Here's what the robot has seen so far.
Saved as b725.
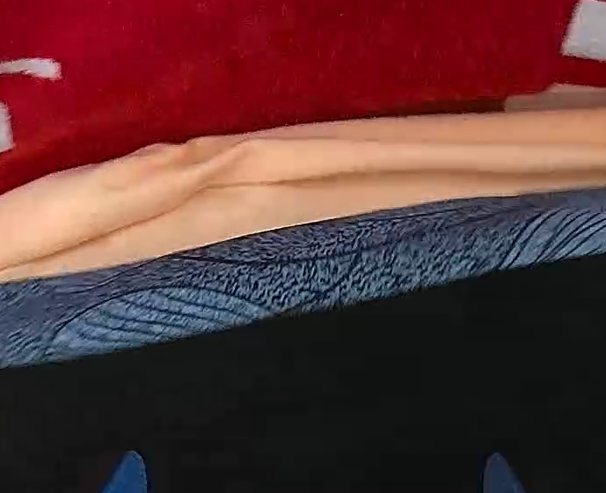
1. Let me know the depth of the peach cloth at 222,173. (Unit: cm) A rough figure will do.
about 19 cm
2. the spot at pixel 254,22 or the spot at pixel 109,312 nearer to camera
the spot at pixel 254,22
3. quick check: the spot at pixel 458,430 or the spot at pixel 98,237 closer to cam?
the spot at pixel 458,430
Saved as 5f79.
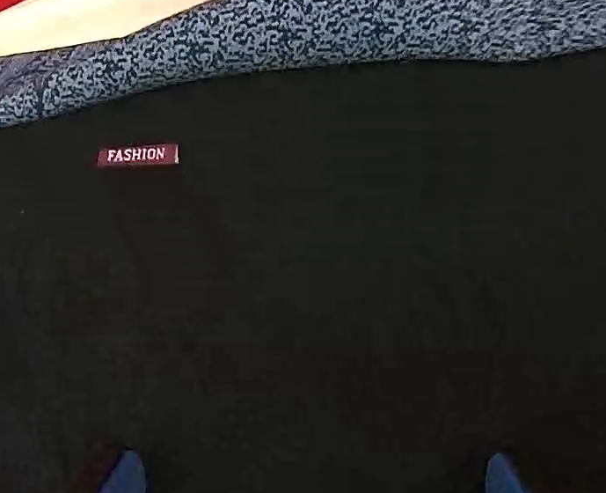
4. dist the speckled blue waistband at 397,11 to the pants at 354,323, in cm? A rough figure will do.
about 7 cm
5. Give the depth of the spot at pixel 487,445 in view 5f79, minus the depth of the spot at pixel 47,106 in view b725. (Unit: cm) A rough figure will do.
-8 cm
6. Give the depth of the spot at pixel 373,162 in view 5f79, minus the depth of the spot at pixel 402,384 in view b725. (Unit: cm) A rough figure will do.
-5 cm
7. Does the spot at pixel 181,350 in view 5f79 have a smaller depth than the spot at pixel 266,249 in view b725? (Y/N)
Y
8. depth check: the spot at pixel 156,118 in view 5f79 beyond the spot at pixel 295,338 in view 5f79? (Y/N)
Y
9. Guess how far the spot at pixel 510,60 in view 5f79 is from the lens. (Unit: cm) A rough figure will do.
about 12 cm
